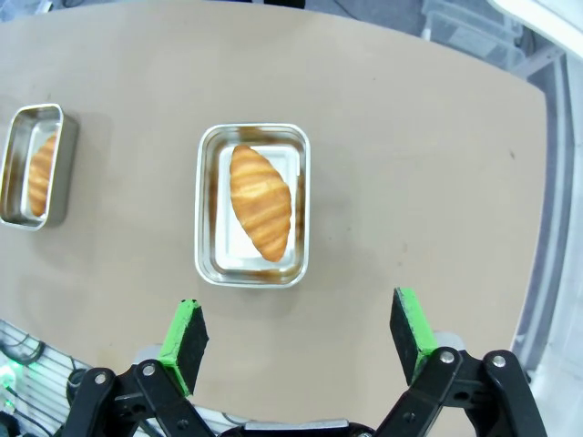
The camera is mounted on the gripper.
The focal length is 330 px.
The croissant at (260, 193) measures 2.7 inches across.
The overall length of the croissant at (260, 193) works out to 4.8 inches.
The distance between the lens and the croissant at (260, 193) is 14.5 inches.
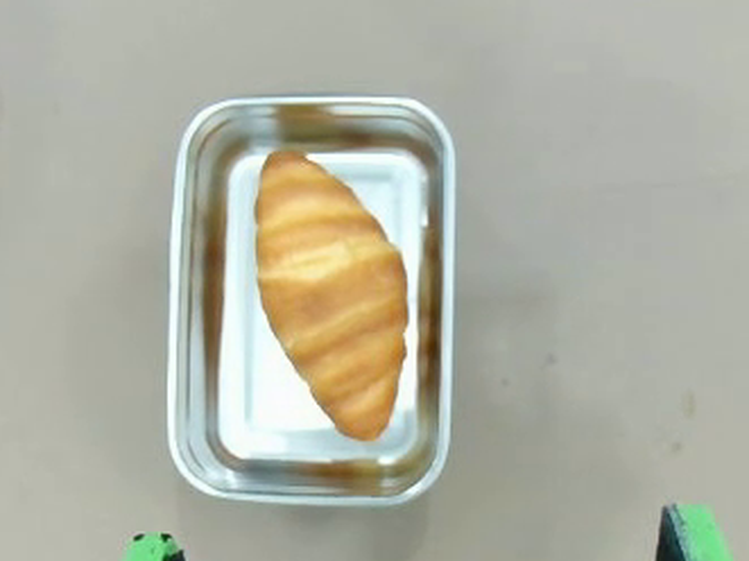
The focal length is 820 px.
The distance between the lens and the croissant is 14.4 inches.
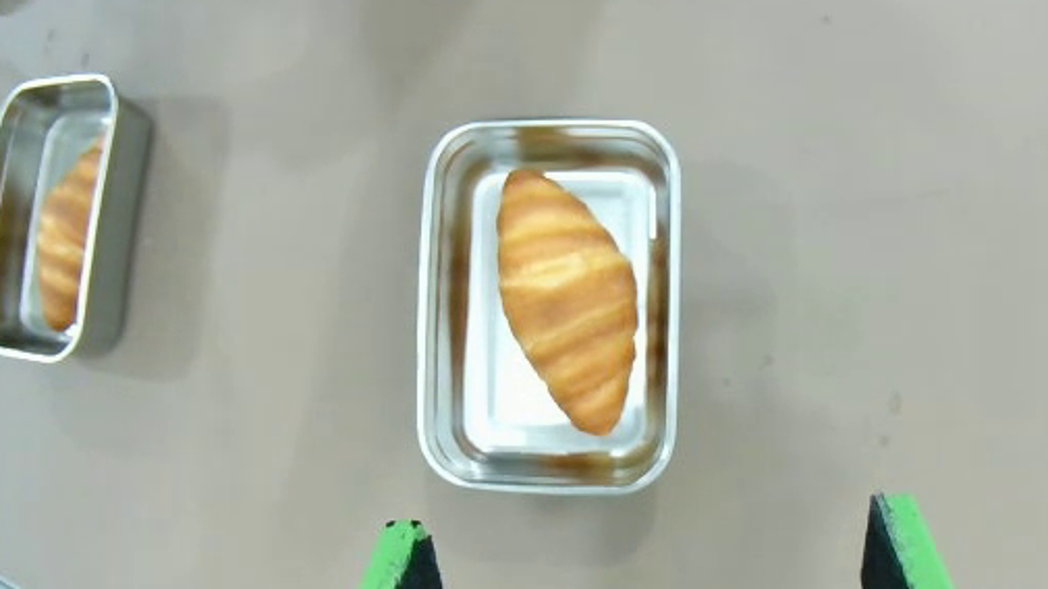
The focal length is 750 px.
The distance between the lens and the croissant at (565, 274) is 14.4 inches.
